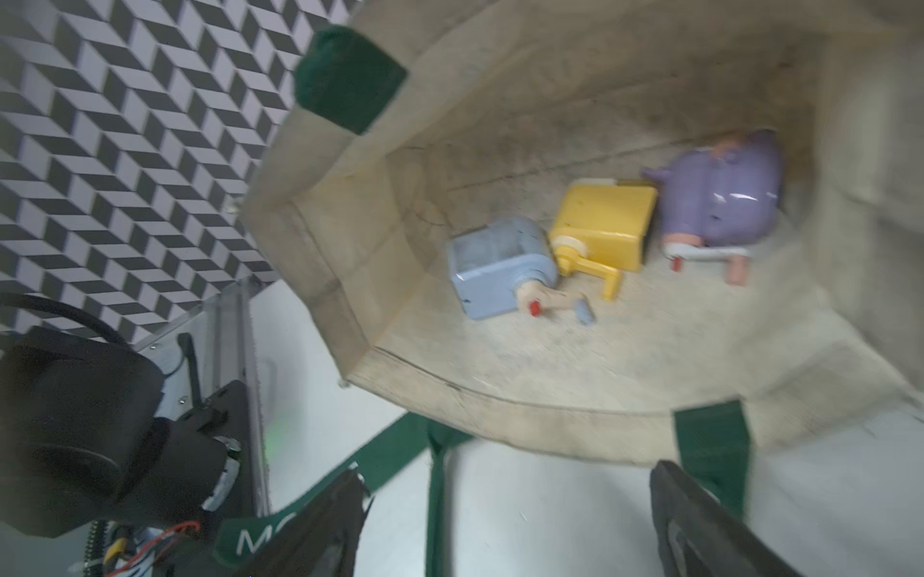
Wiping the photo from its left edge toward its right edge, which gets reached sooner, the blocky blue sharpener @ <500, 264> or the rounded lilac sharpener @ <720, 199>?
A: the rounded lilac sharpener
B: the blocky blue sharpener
B

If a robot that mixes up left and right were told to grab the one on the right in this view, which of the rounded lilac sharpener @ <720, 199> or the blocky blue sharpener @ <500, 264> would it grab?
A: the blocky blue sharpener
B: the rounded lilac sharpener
A

